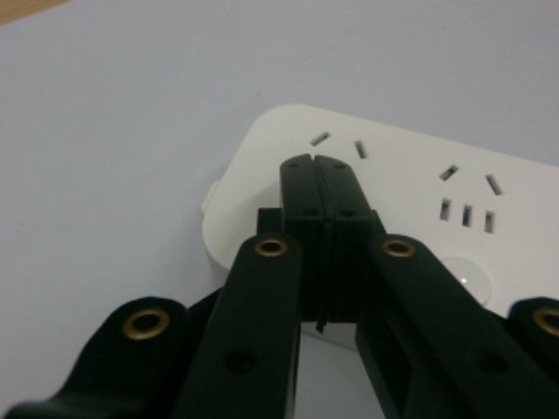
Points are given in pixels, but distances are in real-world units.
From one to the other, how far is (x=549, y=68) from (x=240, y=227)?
189 mm

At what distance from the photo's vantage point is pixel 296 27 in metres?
0.213

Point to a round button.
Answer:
(465, 278)

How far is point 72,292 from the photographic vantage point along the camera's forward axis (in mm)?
131

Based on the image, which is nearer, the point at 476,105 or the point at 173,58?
the point at 476,105

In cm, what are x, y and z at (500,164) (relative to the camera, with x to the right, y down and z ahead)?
(7.1, -1.4, 12.0)

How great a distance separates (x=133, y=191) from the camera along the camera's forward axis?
0.504ft

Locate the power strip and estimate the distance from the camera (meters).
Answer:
(528,217), 0.110 meters

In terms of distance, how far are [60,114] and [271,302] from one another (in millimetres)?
165

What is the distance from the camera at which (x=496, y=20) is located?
0.707ft

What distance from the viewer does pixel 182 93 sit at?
0.184 metres

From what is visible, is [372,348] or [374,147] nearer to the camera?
[372,348]

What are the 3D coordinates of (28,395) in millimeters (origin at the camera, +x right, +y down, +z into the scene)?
(-75, 56, 114)

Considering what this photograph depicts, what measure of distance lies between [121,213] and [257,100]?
8.1cm

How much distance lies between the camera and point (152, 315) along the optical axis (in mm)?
64

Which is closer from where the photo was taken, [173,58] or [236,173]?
[236,173]

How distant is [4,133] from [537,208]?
213mm

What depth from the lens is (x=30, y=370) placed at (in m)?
0.118

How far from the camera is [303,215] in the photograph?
0.270 feet
